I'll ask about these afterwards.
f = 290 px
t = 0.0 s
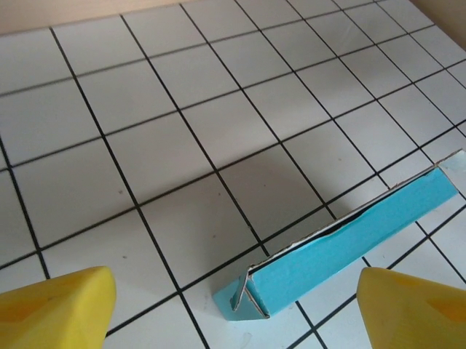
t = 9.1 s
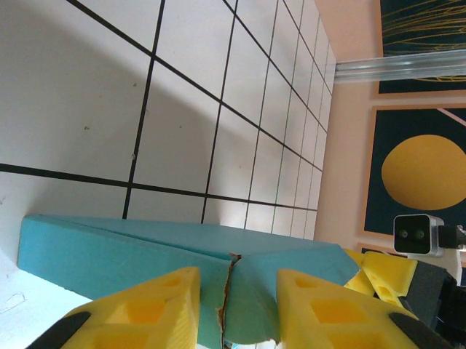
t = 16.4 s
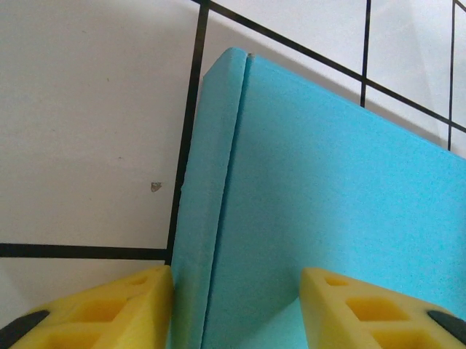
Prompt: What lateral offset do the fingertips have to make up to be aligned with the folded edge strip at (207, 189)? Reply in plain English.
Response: 0.3 inches left, approximately.

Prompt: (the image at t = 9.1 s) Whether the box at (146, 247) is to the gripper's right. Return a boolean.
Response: False

